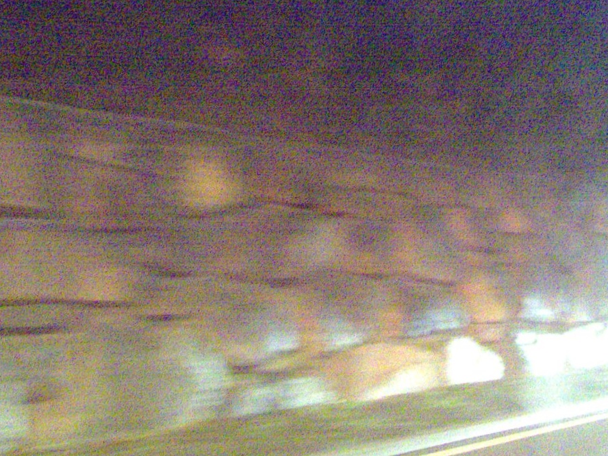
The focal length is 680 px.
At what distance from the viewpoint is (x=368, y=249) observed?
22.8 feet

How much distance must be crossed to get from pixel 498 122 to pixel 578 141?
196cm

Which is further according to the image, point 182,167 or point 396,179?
point 396,179

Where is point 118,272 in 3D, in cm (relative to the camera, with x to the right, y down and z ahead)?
(-144, 34, 544)

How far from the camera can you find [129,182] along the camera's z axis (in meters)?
5.66

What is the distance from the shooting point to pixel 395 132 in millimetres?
12563

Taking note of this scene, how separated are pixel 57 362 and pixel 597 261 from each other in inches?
285

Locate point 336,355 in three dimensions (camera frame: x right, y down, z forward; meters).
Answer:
(0.33, 1.21, 6.64)

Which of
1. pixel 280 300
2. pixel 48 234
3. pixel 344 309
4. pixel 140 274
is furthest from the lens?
pixel 344 309

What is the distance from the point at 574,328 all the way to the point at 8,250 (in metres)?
6.91

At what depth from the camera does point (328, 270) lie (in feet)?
22.1

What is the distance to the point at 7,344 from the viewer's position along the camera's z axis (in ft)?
16.6

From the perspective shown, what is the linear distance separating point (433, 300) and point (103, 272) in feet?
11.5

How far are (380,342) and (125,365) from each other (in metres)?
2.64

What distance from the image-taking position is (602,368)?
8715mm

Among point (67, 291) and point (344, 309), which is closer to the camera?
point (67, 291)

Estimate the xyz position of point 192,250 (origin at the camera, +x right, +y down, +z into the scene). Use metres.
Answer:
(-0.93, 0.19, 5.84)

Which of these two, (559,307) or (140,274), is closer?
(140,274)

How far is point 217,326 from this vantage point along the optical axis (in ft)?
19.1

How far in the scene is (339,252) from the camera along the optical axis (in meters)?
6.79

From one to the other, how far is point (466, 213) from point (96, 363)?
4.54 m

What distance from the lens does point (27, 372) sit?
16.2ft

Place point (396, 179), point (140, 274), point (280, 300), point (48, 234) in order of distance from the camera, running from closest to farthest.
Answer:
point (48, 234) < point (140, 274) < point (280, 300) < point (396, 179)
